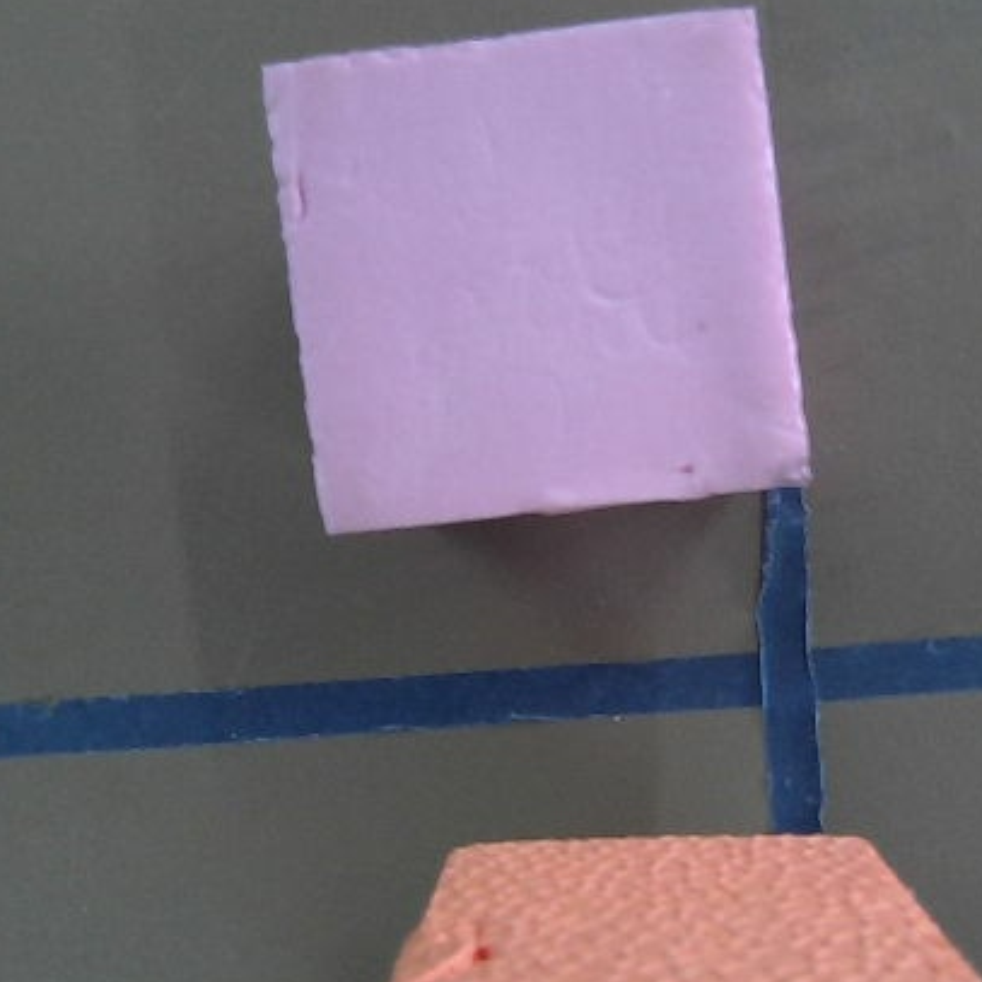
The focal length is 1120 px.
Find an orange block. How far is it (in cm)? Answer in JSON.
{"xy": [601, 951], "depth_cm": 11.1}
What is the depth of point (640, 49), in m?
0.14
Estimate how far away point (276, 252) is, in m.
0.20
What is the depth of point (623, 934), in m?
0.11
